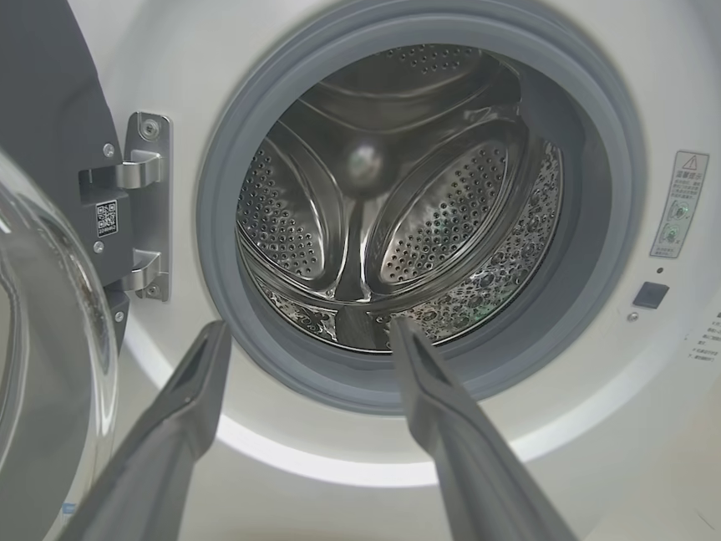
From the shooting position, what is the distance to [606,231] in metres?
0.310

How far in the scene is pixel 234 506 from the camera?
0.369 m

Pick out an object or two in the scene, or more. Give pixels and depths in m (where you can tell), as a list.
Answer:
- QR code tag (104, 216): 0.207 m
- washing machine door (2, 75)

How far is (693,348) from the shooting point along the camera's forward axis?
0.335 m

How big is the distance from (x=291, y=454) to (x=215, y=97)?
0.308 meters

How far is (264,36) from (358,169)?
0.348m

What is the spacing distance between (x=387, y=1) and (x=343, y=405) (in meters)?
0.306

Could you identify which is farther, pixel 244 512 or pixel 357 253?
pixel 357 253

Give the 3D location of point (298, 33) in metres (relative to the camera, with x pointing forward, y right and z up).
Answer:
(0.212, -0.032, 0.127)

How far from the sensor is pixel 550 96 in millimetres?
294

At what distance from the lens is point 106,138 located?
0.191 meters

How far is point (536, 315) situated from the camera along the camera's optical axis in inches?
14.27

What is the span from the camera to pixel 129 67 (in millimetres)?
203

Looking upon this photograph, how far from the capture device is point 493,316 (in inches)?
15.54

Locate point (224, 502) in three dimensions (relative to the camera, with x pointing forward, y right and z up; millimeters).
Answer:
(367, -124, -214)

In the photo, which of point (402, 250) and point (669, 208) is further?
point (402, 250)

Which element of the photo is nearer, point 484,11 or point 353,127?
point 484,11

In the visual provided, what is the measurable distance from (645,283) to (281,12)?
314 mm
